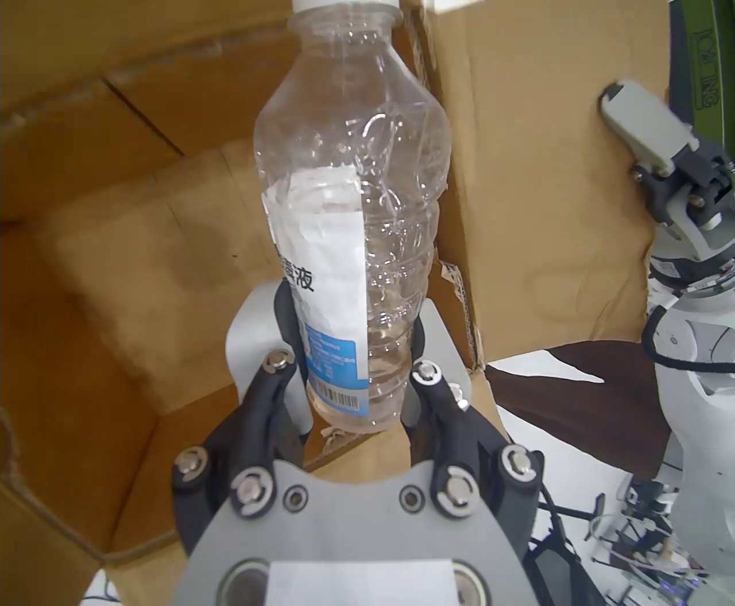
Between the bottle at (350, 173) and the spot at pixel (508, 305), the nearer to the camera turns out to be the bottle at (350, 173).
Of the spot at pixel (622, 44) and the spot at pixel (146, 567), the camera is farther from the spot at pixel (146, 567).
The camera sees the spot at pixel (478, 307) at a depth of 192 mm.
Between the spot at pixel (331, 465) and the spot at pixel (181, 111), the one lying at greater depth is the spot at pixel (331, 465).
